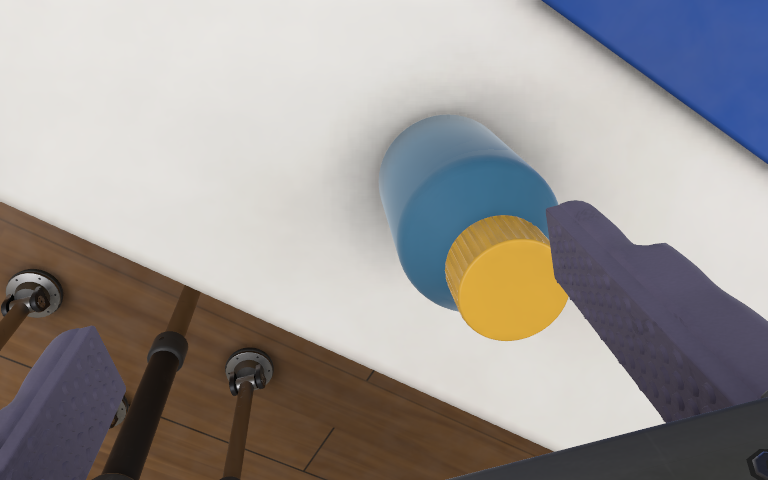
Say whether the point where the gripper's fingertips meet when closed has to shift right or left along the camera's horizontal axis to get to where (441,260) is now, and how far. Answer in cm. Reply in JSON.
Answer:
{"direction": "right", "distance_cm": 3.8}

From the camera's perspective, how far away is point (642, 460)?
60 millimetres

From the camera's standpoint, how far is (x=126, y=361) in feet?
4.102

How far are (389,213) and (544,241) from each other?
3.86 inches

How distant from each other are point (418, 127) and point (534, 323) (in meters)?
0.144

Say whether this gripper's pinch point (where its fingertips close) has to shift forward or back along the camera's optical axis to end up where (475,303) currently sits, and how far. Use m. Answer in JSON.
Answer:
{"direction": "forward", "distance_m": 0.092}

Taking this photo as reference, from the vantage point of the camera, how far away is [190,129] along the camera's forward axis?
35.3cm

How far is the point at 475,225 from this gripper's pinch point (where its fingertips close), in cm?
11.7

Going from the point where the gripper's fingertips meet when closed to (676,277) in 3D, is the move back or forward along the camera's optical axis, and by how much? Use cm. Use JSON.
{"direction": "back", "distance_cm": 4.4}

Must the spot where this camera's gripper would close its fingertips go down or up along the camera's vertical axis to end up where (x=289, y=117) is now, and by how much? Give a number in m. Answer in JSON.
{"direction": "up", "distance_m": 0.085}

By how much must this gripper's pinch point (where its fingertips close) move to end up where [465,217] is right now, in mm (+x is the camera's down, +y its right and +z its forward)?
(-24, 48, 111)

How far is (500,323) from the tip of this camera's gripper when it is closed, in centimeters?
11.6

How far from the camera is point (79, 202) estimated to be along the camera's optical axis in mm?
363

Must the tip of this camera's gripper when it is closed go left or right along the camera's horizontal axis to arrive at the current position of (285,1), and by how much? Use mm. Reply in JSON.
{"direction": "left", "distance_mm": 40}

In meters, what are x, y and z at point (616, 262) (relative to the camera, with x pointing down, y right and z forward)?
(0.004, 0.044, 0.118)

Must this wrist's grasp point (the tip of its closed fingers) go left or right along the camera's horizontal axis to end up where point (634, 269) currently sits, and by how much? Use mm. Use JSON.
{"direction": "right", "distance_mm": 59}

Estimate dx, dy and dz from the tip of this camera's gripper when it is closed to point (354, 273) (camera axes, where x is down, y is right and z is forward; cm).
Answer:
(0.7, -0.6, 24.9)

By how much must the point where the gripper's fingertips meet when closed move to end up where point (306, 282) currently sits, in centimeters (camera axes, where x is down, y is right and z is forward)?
(1.3, -3.7, 24.8)

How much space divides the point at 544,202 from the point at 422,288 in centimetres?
6.8

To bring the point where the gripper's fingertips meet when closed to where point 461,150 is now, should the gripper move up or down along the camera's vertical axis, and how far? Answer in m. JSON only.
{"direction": "up", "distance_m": 0.057}
